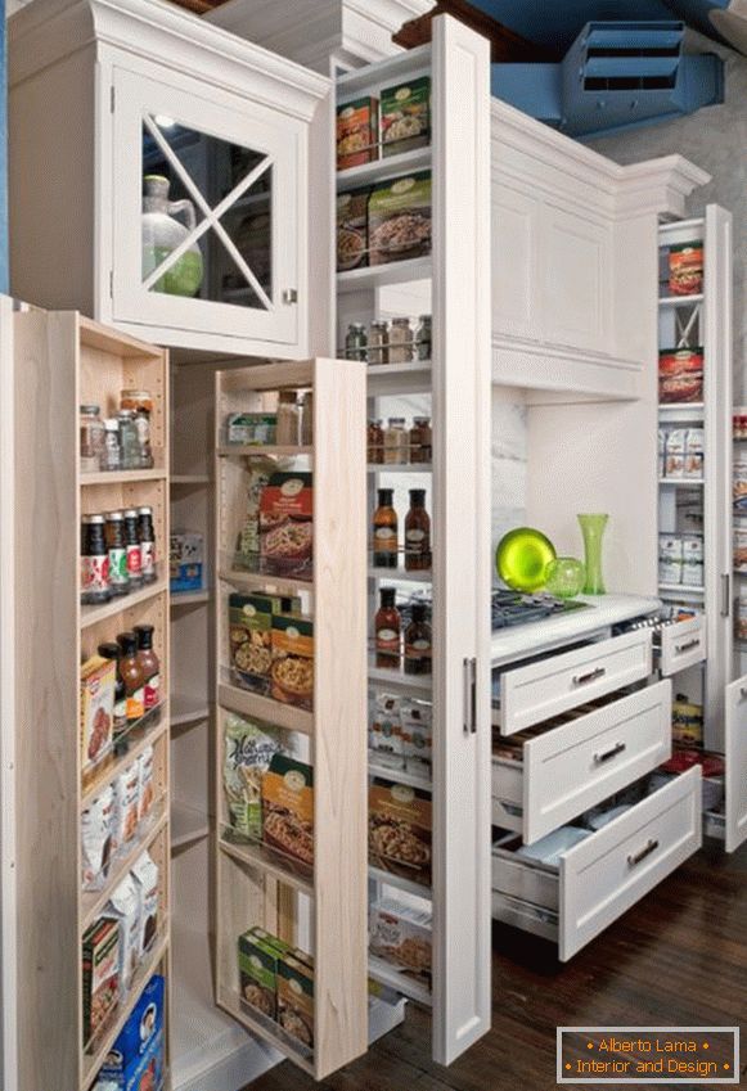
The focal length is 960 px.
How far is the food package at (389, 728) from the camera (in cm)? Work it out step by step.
Edge pixels: (384, 692), (388, 760)
Actual size ~ 16.3 cm
Size in the image = sqrt((388 - 384)**2 + (760 - 692)**2) = 68 px
Depth = focal length * actual size / size in the image = 960 * 16.3 / 68 = 230.1 cm
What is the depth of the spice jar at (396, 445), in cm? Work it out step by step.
Edge pixels: (396, 418), (396, 465)
Actual size ~ 10.7 cm
Size in the image = 465 - 418 = 47 px
Depth = focal length * actual size / size in the image = 960 * 10.7 / 47 = 218.6 cm
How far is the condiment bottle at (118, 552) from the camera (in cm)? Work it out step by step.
Edge pixels: (113, 512), (120, 594)
Actual size ~ 14.4 cm
Size in the image = sqrt((120 - 113)**2 + (594 - 512)**2) = 82 px
Depth = focal length * actual size / size in the image = 960 * 14.4 / 82 = 168.6 cm
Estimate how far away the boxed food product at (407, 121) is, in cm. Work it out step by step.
Edge pixels: (404, 82), (404, 151)
Actual size ~ 15.2 cm
Size in the image = 151 - 82 = 69 px
Depth = focal length * actual size / size in the image = 960 * 15.2 / 69 = 211.5 cm
